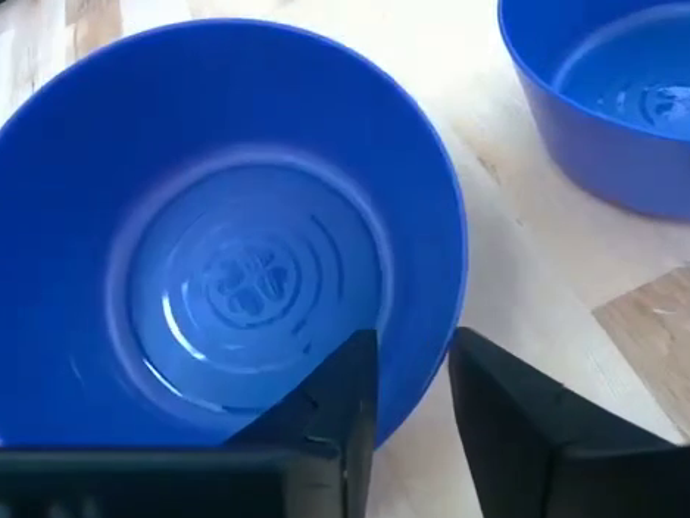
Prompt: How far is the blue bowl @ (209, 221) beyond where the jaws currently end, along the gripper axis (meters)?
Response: About 0.051 m, forward only.

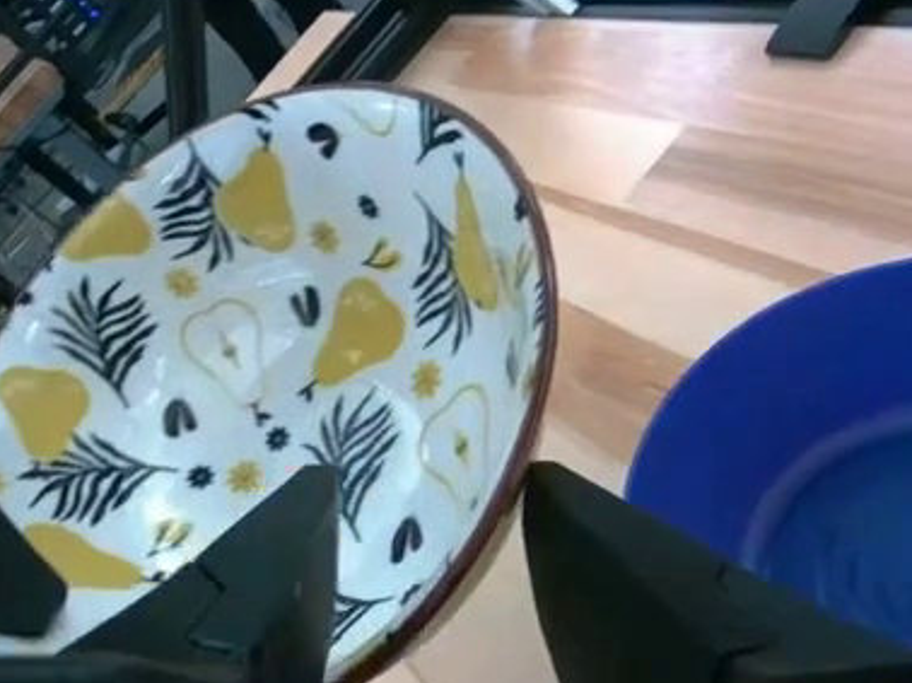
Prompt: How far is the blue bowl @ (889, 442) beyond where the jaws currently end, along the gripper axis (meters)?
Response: About 0.083 m, forward only.

